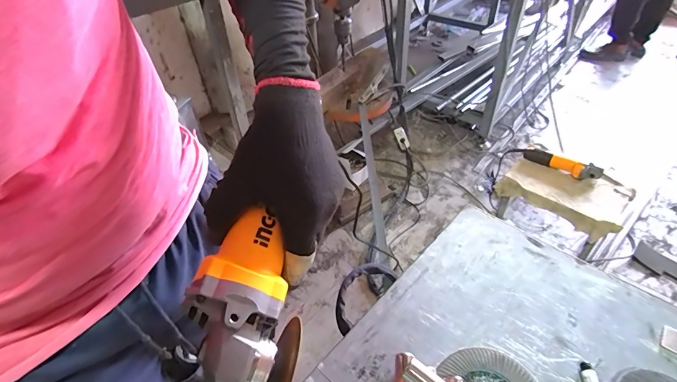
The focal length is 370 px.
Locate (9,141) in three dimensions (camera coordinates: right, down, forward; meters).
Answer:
(-0.175, -0.026, 0.199)

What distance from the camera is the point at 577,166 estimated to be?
1447 mm

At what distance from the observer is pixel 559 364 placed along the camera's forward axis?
34.4 cm

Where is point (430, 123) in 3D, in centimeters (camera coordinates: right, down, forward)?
(55.2, -40.6, 225.2)

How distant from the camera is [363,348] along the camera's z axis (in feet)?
1.19

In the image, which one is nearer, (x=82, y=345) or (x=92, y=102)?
(x=92, y=102)

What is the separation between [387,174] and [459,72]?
0.94 m

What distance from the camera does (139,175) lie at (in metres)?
0.32

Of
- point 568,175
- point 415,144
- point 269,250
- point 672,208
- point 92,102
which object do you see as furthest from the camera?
point 415,144

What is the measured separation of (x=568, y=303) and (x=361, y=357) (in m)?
0.22

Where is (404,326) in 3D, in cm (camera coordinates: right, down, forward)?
(6.6, 13.6, 37.5)

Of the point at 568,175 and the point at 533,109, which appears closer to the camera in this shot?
the point at 568,175

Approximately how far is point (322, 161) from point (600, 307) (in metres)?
0.32

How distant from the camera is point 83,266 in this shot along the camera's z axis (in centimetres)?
30.0

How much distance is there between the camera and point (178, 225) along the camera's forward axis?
42.6cm

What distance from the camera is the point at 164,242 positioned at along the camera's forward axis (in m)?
0.41

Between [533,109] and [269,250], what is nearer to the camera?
[269,250]

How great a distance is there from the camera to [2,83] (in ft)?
0.58

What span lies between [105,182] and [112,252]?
70mm

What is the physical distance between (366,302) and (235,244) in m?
1.17

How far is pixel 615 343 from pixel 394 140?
173.4 cm

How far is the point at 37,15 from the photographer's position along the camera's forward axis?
178mm

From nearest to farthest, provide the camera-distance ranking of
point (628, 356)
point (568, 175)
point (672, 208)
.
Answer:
point (628, 356)
point (568, 175)
point (672, 208)
